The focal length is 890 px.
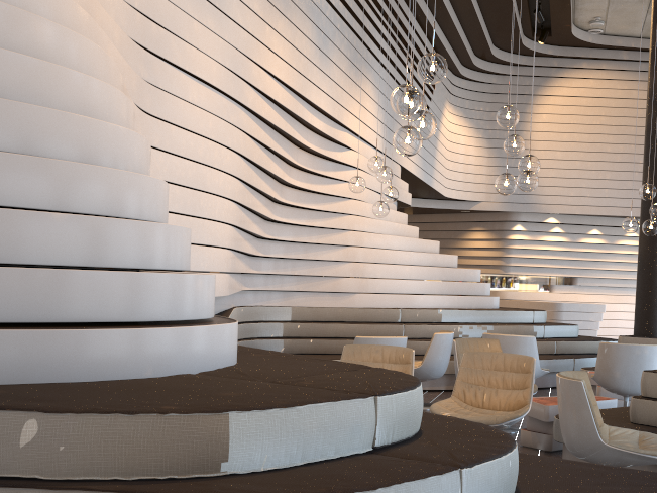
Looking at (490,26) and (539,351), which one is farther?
(490,26)

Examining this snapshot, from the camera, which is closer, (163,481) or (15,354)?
(163,481)

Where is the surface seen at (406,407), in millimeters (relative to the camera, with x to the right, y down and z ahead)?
(250, 517, 2821)

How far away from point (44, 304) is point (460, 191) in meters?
15.4

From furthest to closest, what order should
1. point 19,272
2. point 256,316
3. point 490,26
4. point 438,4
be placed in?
1. point 490,26
2. point 438,4
3. point 256,316
4. point 19,272

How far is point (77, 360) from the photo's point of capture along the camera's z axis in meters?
2.71

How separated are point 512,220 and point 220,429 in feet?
53.8

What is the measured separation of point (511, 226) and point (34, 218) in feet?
53.0

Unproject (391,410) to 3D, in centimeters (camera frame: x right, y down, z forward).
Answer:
(19, 51, 273)

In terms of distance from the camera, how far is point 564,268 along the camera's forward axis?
19451 millimetres

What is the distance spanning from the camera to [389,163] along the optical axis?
39.6ft

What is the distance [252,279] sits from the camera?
9.48 meters

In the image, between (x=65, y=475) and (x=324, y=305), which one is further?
(x=324, y=305)

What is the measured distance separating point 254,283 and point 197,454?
23.9ft

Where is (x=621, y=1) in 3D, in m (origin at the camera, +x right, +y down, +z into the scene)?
(5.02, -4.17, 15.49)

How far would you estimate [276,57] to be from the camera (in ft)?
24.6

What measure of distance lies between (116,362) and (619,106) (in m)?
16.8

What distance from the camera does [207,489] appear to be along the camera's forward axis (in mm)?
2136

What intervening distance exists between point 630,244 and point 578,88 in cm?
355

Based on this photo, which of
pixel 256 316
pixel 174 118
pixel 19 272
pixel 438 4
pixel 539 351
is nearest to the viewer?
pixel 19 272

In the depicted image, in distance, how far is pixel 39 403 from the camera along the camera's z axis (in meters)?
2.27

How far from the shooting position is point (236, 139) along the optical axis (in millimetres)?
6749

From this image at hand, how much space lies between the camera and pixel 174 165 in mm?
5640
